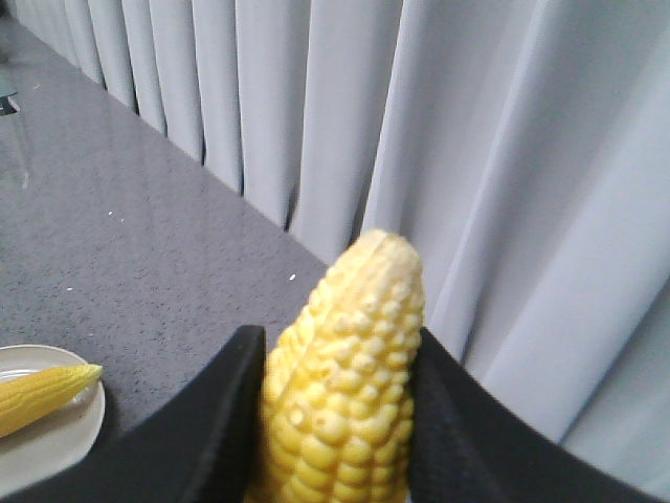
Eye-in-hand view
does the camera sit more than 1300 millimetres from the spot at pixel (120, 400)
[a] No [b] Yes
a
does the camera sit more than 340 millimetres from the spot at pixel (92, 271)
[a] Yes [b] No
a
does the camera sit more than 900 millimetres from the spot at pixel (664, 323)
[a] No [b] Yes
a
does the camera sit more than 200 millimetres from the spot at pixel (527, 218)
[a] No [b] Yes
b
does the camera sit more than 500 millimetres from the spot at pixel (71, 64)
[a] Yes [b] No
a
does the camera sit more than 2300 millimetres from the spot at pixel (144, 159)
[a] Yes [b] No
b
